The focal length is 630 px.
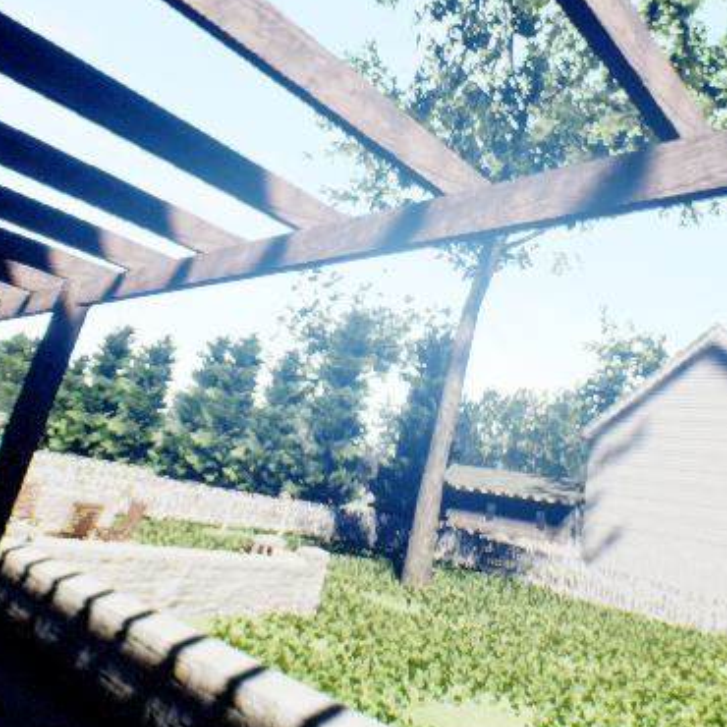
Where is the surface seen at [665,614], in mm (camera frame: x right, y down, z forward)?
(10562, 8544, 22039)

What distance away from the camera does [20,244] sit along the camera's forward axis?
13.8 ft

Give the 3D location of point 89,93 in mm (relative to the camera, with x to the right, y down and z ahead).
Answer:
(-884, -896, 2081)

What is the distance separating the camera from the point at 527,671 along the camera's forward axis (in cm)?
1049

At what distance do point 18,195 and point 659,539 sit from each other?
24106 mm

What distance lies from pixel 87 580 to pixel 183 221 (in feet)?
16.1

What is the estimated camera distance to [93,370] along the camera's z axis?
6361cm

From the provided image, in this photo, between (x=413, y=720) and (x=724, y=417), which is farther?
(x=724, y=417)

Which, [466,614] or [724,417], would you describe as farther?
[724,417]

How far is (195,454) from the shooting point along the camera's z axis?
46.8m

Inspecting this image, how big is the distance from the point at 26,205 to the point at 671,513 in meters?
24.0

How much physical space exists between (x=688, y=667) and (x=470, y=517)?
147 feet

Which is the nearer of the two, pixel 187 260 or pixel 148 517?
pixel 187 260

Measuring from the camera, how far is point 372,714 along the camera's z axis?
7492 mm

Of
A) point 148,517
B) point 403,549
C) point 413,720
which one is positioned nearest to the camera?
point 413,720

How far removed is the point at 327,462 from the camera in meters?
40.0

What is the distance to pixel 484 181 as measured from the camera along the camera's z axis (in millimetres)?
2209

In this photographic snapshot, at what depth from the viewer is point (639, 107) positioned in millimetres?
1396

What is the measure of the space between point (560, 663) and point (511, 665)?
1.55 metres

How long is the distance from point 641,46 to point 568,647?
13.6m

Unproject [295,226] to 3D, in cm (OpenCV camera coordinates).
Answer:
(-27, -59, 265)

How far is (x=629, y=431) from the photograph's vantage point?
24.4 m

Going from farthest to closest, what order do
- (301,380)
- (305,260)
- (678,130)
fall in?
(301,380) > (305,260) > (678,130)
